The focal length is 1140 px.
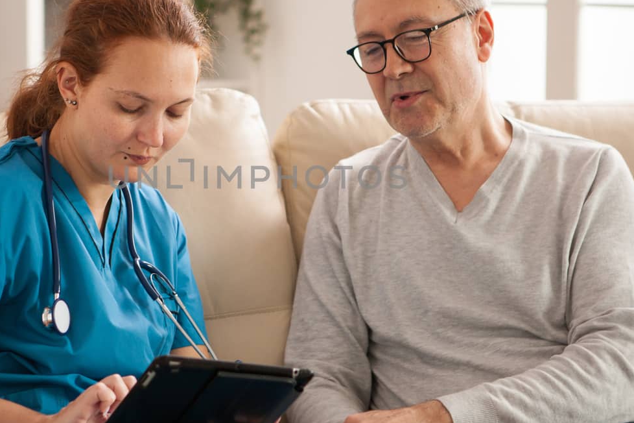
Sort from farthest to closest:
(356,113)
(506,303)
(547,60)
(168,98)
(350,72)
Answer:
(350,72) → (547,60) → (356,113) → (506,303) → (168,98)

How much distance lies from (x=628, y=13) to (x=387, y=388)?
5.17 feet

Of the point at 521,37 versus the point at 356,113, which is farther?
the point at 521,37

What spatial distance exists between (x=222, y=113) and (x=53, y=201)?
540mm

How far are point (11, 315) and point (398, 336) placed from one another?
0.59 m

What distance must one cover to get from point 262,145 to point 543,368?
24.4 inches

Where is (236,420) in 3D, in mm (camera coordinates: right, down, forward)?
(-94, 244, 1331)

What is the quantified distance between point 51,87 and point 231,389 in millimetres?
520

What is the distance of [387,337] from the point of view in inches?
67.5

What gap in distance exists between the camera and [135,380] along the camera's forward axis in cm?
135

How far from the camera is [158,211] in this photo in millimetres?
1611

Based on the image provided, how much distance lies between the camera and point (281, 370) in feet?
4.03

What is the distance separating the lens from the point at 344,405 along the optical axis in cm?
165

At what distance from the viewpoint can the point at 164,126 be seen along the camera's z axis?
144 centimetres

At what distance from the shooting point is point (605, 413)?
1.59 m

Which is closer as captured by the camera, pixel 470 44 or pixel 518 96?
pixel 470 44

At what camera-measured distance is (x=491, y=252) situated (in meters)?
1.68

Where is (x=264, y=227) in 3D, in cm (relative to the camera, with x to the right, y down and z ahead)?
(-9, 3, 186)

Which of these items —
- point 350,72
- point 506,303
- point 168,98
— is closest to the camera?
point 168,98

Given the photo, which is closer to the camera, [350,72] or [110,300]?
[110,300]

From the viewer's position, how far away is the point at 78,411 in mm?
1285

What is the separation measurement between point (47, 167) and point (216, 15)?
2.85 metres

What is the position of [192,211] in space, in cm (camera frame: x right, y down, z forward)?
(-20, 0, 181)
